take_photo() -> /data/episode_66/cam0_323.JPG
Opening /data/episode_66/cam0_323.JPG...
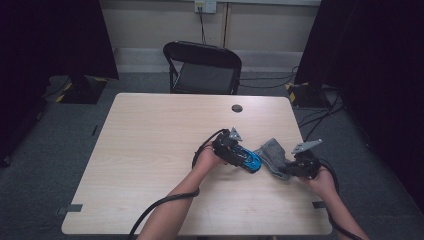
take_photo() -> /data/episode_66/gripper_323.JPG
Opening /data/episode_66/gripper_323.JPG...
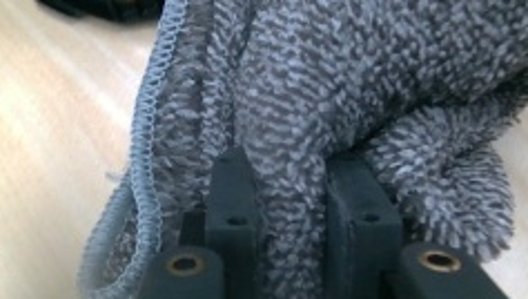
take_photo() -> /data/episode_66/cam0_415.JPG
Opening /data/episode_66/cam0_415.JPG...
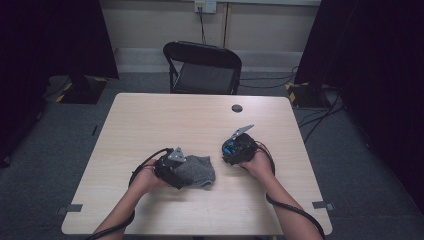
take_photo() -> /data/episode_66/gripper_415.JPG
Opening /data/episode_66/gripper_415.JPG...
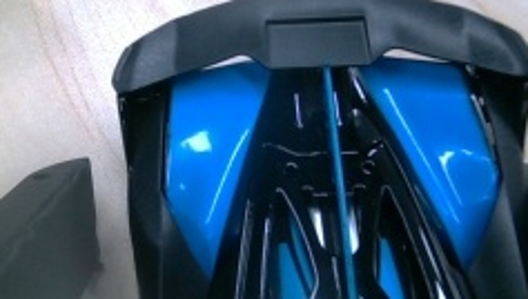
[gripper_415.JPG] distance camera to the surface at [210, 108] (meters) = 0.070
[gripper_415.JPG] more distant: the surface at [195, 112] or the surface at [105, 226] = surface at [105, 226]
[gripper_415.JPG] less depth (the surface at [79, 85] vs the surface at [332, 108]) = surface at [332, 108]
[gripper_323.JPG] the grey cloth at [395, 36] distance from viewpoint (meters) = 0.080
